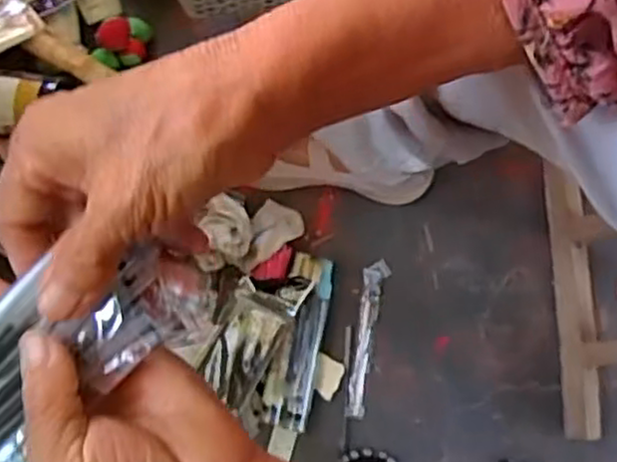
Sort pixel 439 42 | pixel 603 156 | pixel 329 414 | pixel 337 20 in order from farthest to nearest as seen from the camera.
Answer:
pixel 329 414 > pixel 603 156 > pixel 439 42 > pixel 337 20

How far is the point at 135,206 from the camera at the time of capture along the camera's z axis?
9.05 inches

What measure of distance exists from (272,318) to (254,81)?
494 mm

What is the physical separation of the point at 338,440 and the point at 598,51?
1.728ft

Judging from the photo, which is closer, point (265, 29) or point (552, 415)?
point (265, 29)

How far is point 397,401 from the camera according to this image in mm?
733

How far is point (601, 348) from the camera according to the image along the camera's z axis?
704mm

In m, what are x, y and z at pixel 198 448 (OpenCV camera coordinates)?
(-0.039, 0.078, 0.253)

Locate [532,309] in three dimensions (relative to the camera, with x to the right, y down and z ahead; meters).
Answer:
(0.241, 0.084, 0.770)

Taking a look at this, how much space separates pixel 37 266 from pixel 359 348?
1.691 ft

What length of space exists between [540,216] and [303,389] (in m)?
0.32

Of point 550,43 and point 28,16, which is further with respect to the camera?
point 28,16

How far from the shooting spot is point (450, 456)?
2.380ft

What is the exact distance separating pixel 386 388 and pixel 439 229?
0.18 metres

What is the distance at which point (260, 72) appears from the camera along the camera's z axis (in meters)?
0.23

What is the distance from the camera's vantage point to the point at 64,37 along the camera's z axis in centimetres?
76.4

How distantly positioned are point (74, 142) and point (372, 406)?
0.55 m

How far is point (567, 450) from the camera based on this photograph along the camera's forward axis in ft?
2.38

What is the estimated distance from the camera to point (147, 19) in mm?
796

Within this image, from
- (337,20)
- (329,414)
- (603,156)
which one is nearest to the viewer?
(337,20)

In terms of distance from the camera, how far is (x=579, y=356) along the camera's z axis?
70.8 cm

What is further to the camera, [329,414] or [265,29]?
[329,414]

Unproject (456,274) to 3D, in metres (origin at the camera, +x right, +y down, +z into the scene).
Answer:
(0.157, 0.046, 0.762)
